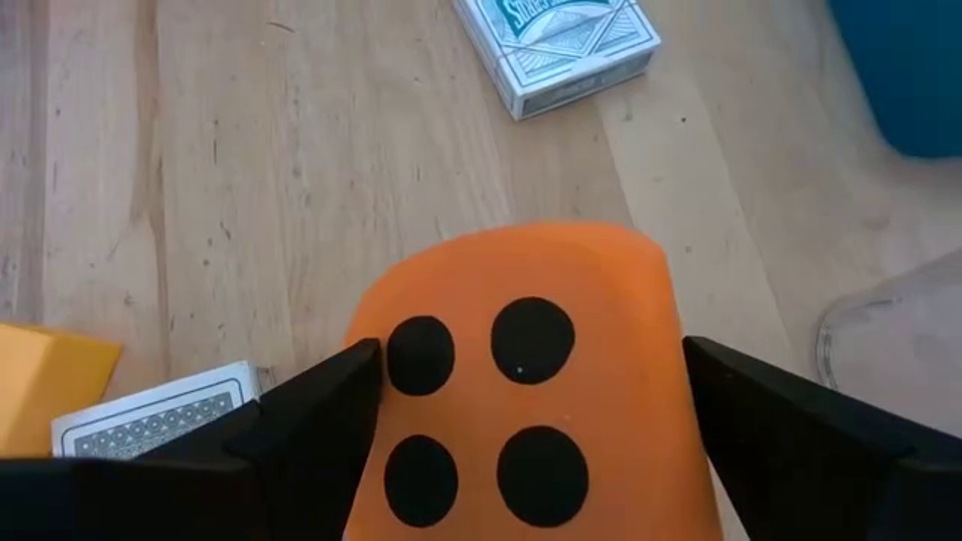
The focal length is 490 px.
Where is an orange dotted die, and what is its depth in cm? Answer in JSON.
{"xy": [538, 444], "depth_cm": 8.6}
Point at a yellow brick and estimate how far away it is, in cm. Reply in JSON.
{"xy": [57, 362], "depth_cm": 15.2}
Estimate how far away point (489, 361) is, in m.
0.09
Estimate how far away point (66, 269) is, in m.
0.19
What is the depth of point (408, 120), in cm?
20.7
